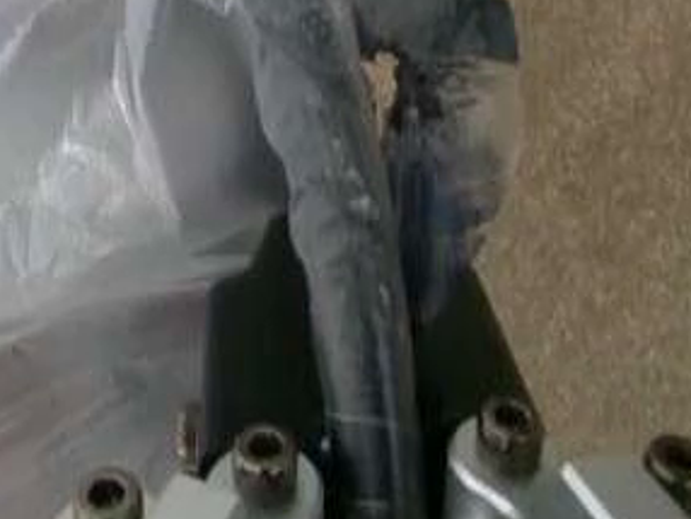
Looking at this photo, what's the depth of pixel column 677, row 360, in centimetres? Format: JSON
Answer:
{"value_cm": 38}
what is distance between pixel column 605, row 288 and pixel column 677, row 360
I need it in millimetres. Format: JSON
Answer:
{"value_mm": 39}
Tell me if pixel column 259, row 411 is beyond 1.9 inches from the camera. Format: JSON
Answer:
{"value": true}
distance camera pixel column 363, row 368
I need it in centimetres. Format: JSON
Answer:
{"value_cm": 10}
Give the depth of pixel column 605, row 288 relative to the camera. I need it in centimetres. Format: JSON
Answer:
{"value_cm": 40}
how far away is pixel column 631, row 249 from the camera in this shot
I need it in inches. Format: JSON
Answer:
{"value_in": 15}
